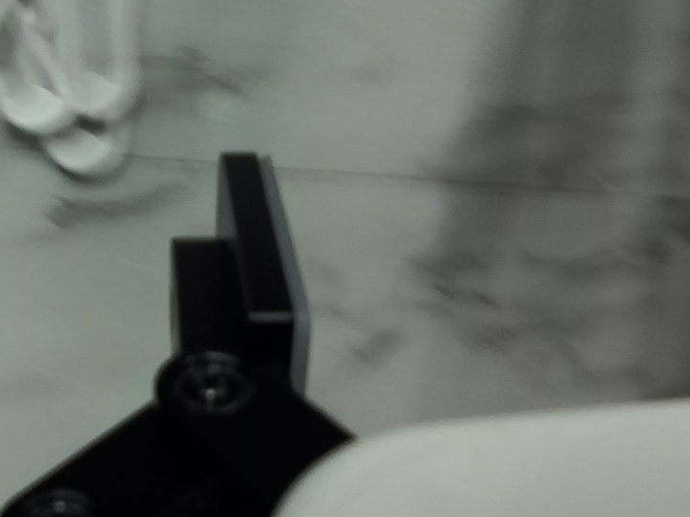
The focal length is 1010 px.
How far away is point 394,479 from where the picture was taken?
0.077 m

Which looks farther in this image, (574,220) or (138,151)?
(574,220)

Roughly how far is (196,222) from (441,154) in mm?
126

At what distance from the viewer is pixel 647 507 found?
3.00 inches

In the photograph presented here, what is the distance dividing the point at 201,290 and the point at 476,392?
400mm

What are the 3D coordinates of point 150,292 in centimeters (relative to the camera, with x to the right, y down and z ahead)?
(-8.0, 1.5, 41.3)

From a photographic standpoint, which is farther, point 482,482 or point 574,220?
point 574,220

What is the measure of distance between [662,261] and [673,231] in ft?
0.052

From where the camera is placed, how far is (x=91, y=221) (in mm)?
393

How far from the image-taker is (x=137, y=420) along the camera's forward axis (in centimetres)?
10.7

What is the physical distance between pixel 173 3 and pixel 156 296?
4.74 inches

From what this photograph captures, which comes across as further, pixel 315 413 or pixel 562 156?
pixel 562 156

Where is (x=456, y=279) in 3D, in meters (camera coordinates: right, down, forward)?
(0.049, 0.009, 0.495)

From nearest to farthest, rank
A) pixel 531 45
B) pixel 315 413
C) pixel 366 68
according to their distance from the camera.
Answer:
pixel 315 413 → pixel 366 68 → pixel 531 45

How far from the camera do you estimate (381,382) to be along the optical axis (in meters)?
0.482

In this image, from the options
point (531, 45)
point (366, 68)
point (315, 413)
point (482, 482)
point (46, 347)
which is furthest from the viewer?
point (531, 45)

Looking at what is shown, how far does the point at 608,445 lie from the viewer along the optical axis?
81 millimetres

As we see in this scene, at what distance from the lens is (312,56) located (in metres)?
0.435

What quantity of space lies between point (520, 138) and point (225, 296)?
0.397 metres

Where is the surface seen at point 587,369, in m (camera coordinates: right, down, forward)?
(0.117, 0.055, 0.547)

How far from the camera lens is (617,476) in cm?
7.8

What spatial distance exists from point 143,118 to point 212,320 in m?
0.292

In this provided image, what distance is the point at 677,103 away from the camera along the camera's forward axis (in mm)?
550
